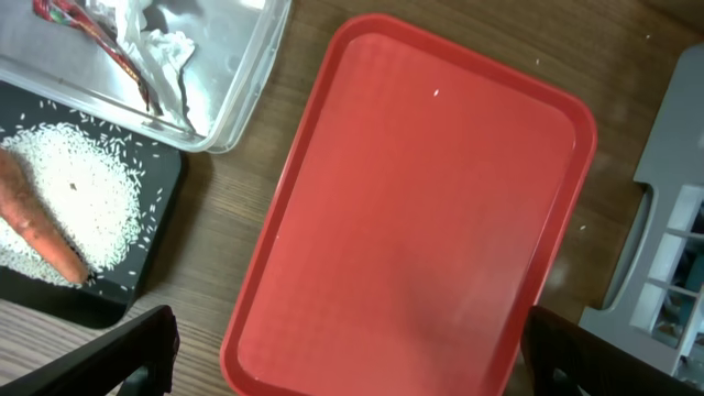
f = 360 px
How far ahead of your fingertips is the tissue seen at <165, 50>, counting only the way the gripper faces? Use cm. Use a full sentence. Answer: The axial distance from the jaws to the tissue seen at <165, 50> is 28.6 cm.
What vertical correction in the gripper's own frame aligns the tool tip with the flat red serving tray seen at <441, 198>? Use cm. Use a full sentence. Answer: In the gripper's frame, the vertical correction needed to align with the flat red serving tray seen at <441, 198> is 9.4 cm down.
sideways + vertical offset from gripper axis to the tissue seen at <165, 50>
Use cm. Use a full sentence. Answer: The sideways and vertical offset from the gripper's axis to the tissue seen at <165, 50> is 17.4 cm left and 5.1 cm up.
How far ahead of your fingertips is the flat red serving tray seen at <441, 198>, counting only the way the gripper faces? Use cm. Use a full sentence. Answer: The axial distance from the jaws to the flat red serving tray seen at <441, 198> is 26.9 cm.
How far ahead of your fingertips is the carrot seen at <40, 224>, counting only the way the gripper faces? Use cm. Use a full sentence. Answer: The axial distance from the jaws to the carrot seen at <40, 224> is 20.6 cm.
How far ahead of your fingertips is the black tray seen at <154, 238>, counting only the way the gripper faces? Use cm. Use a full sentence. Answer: The axial distance from the jaws to the black tray seen at <154, 238> is 22.1 cm.
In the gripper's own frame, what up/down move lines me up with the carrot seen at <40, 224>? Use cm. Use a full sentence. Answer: The TCP, moving up or down in gripper coordinates to center on the carrot seen at <40, 224>, needs to go 9.1 cm down.
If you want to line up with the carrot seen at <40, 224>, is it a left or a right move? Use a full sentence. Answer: Relative to the end effector, the carrot seen at <40, 224> falls on the left.
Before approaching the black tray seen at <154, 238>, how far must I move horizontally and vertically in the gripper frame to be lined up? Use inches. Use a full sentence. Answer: The in-plane displacement from the gripper axis to the black tray seen at <154, 238> amounts to 7.6 in left and 4.5 in down.
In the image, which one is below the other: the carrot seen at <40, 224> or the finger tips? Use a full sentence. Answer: The finger tips appear below the carrot seen at <40, 224> in the image.
